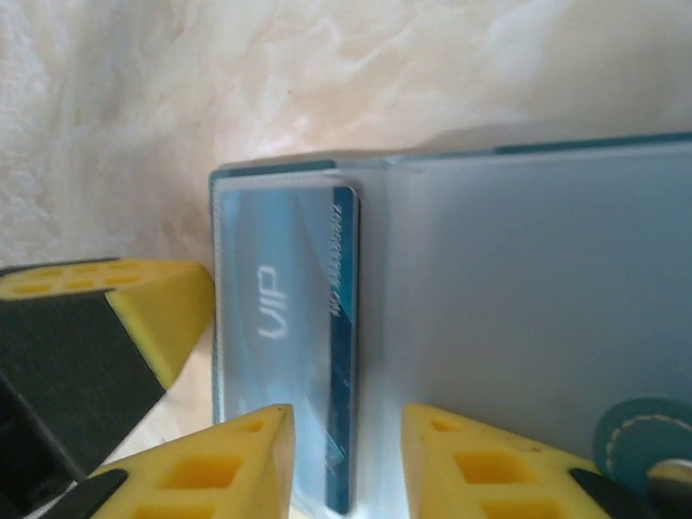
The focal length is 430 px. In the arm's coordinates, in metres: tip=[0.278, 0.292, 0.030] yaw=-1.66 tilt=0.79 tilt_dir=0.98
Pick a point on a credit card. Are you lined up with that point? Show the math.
Credit card: at (284, 240)
Where the gripper would land if lowered vertically: (387, 404)
Gap right in the image ≈ -0.032 m
Gap up in the image ≈ 0.039 m
Image right, in the arm's axes = (cos(yaw), sin(yaw)) = (cos(-1.66), sin(-1.66)) = (-0.089, -0.996)
Image up, in the arm's axes = (-sin(yaw), cos(yaw)) = (0.996, -0.089)
Move = gap right · image right + gap up · image up = -0.032 · (-0.089, -0.996) + 0.039 · (0.996, -0.089) = (0.042, 0.028) m
Target = tip + move = (0.278, 0.292) + (0.042, 0.028) = (0.320, 0.320) m
Length of the move = √(0.042² + 0.028²) = 0.050 m
Lined up (within 0.02 m)? 0.050 ≥ 0.02, so no
